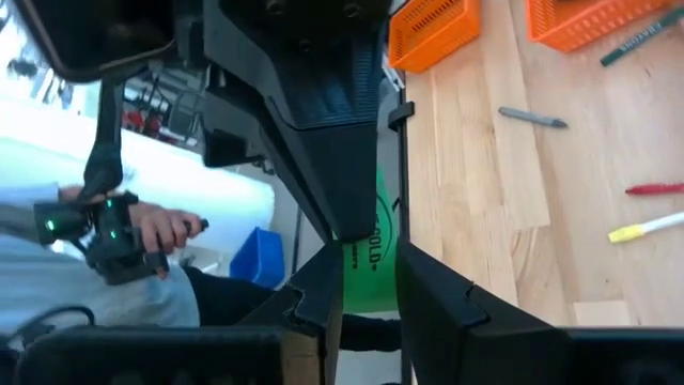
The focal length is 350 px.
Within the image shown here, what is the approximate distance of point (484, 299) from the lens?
6.8cm

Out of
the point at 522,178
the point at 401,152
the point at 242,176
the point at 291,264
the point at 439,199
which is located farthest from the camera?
the point at 242,176

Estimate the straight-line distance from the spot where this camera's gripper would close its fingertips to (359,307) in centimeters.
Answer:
1.8

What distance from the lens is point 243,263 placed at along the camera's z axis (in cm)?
282.9

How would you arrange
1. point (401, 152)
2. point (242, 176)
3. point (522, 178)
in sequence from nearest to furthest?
point (522, 178) → point (401, 152) → point (242, 176)

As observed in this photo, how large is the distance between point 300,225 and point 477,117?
85.38 inches

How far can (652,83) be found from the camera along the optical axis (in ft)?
1.041

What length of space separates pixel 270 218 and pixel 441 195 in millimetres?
2581

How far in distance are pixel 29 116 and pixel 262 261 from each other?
1.663m

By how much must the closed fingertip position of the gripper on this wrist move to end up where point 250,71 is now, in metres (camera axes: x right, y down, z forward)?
(-0.038, -0.058, 0.000)

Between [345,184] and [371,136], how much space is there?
19 millimetres

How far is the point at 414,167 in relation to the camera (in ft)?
1.798

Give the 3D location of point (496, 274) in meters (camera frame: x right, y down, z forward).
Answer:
(0.179, 0.089, 0.389)

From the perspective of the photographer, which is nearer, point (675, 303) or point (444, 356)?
point (444, 356)

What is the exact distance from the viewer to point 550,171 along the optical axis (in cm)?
37.0

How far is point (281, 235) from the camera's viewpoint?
2768 mm

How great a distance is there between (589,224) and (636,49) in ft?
0.584

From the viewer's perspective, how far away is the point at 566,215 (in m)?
0.346

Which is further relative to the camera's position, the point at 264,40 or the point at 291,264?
the point at 291,264

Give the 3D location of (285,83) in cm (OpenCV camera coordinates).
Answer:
(-1.6, -3.3, 10.3)

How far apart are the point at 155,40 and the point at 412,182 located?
0.452m

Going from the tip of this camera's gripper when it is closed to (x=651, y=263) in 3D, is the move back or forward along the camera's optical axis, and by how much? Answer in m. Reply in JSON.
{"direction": "forward", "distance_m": 0.174}

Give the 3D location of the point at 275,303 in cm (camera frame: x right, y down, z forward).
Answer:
(-1.2, 2.1, 6.6)

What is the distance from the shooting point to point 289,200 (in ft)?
9.279

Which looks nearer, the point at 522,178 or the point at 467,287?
the point at 467,287

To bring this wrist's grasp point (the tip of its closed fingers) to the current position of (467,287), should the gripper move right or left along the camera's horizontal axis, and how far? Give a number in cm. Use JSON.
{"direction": "right", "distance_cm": 1.7}

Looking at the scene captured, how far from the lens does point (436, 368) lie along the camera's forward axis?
7.4 centimetres
